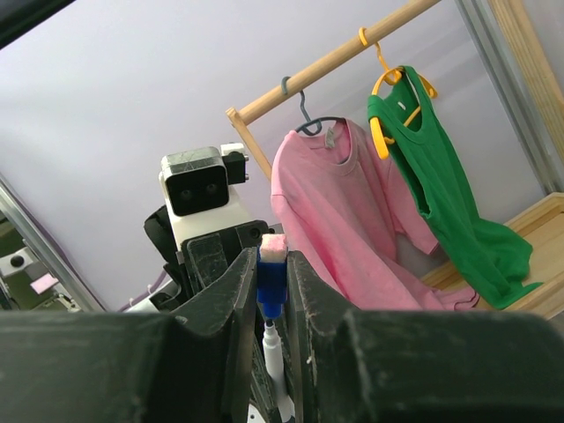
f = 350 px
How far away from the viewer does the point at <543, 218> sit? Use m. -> I'd estimate 0.787 m.
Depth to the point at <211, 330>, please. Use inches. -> Maybe 2.5 in.
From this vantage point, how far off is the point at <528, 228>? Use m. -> Depth: 0.787 m.
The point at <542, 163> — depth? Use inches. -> Looks like 31.2 in.
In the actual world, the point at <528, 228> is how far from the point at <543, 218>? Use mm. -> Just about 41 mm.
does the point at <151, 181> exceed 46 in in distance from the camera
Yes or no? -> No
